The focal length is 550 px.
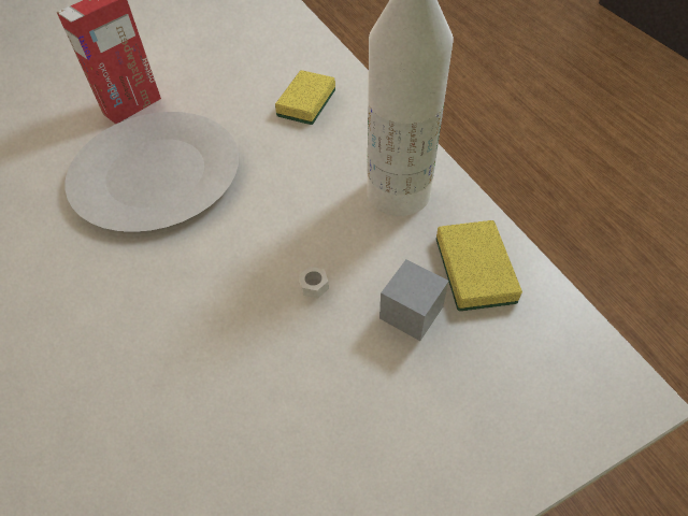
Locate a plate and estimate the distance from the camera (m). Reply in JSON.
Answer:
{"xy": [152, 171], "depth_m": 0.798}

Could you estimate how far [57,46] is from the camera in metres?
1.006

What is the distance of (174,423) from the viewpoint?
576 mm

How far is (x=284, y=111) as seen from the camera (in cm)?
85.6

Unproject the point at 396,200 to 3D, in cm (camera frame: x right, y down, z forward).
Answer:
(6.7, -7.4, 71.8)

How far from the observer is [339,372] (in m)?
0.606

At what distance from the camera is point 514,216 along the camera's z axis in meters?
1.777

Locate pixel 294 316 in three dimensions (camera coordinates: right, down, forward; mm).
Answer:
(-59, 69, 651)

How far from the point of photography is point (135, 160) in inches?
31.99

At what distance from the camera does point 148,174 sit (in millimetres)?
794

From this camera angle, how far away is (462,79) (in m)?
2.221

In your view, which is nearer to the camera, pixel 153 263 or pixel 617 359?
pixel 617 359

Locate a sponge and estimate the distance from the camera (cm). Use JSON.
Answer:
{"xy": [305, 97], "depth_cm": 86.0}

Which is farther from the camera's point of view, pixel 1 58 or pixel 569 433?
pixel 1 58

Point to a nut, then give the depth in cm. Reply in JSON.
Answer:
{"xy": [315, 288], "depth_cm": 65.3}

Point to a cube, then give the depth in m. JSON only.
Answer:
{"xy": [413, 299], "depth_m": 0.597}

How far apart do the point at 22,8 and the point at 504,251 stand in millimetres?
1046

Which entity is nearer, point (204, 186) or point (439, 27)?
point (439, 27)

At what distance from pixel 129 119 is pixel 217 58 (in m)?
0.211

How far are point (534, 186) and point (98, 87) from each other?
1.440 m

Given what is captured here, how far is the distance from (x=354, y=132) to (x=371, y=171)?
0.522ft
